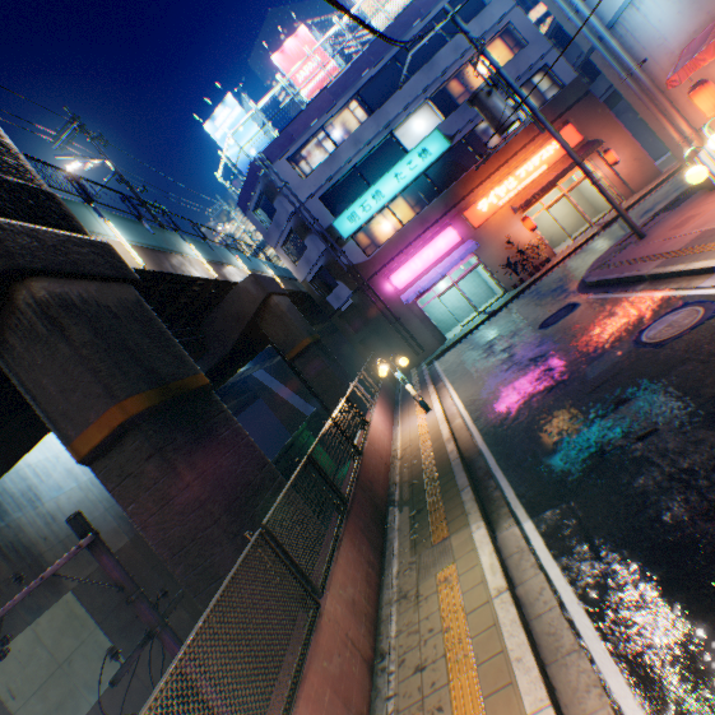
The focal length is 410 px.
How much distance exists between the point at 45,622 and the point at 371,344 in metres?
19.7

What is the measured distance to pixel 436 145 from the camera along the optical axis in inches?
893

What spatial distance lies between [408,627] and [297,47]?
98.5 ft

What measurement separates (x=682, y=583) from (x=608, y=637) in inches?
32.1

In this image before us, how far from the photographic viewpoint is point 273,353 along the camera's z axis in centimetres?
4509

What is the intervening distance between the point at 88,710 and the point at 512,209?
27.0 metres

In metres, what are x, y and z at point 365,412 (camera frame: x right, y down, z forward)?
(0.34, 2.73, 20.70)

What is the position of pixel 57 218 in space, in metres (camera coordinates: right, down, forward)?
(-6.81, -3.16, 8.82)

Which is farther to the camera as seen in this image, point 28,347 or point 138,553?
point 138,553

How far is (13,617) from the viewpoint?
458 inches

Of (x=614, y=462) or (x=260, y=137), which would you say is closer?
(x=614, y=462)

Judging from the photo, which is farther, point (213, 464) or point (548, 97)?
point (548, 97)

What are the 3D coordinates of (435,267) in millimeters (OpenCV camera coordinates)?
(4531, -5375, 24153)

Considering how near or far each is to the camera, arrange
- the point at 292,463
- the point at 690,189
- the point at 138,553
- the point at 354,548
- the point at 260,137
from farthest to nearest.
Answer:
the point at 292,463 → the point at 260,137 → the point at 138,553 → the point at 690,189 → the point at 354,548

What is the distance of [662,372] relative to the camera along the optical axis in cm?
682

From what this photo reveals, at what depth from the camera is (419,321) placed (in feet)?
79.1

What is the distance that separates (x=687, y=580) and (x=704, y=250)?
8.32 metres

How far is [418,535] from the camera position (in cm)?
727

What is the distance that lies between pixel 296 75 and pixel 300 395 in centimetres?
3800

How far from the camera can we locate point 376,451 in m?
11.4

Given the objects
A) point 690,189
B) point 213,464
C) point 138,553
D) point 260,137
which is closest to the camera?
point 213,464

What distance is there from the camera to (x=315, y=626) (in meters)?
4.88

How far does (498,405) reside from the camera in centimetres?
1047
